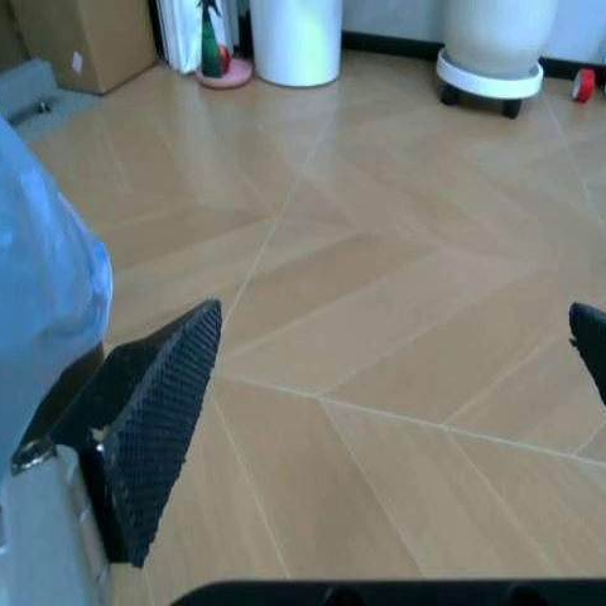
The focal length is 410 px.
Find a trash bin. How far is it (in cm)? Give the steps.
Position in the image: (296, 32)
Opposite edges: (254, 43), (340, 43)
Apparent size = 340 - 254 = 86 px
Real size ≈ 32.8 cm
Depth = focal length · real size / apparent size = 410 · 32.8 / 86 = 156.4 cm
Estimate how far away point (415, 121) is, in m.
1.419
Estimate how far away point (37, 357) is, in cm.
29.1
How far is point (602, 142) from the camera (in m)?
1.394
